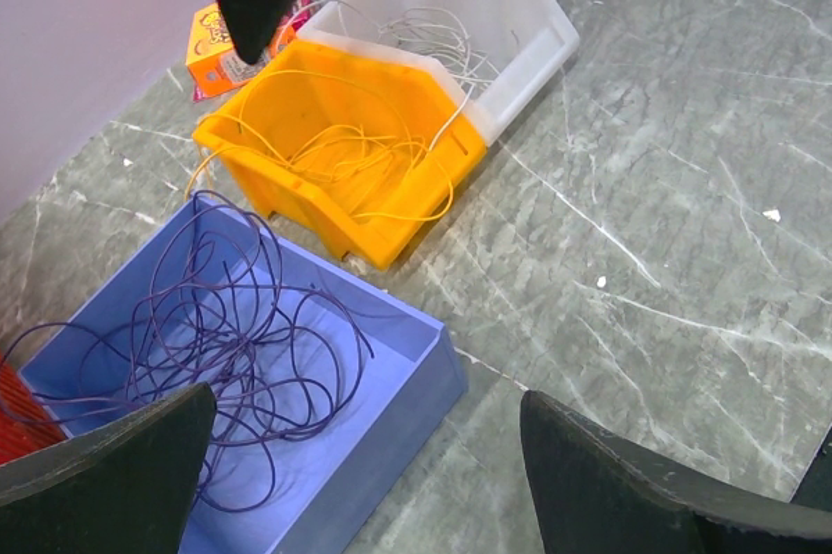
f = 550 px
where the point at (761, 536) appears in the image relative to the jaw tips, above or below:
below
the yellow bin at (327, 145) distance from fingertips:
37.8 cm
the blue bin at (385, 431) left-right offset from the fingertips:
right 0.5 cm
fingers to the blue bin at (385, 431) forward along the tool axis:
5.4 cm
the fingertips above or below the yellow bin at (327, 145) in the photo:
below
